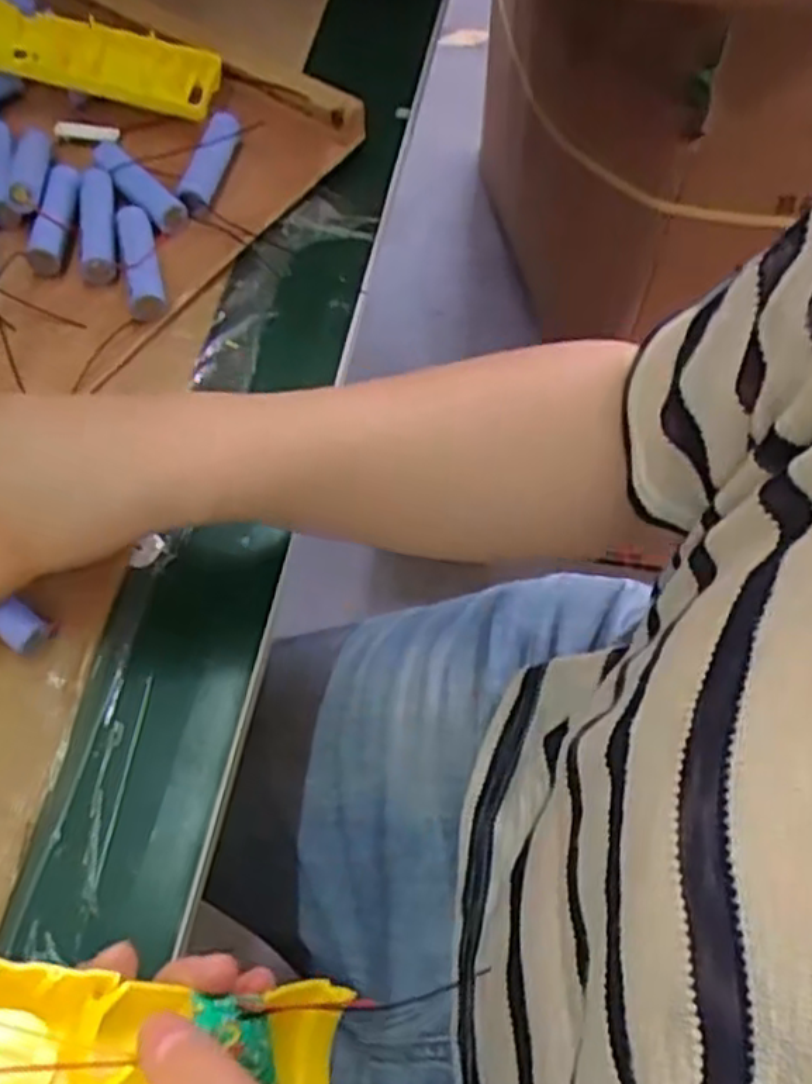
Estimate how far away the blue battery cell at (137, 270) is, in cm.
47.3
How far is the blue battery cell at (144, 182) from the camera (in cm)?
49.7
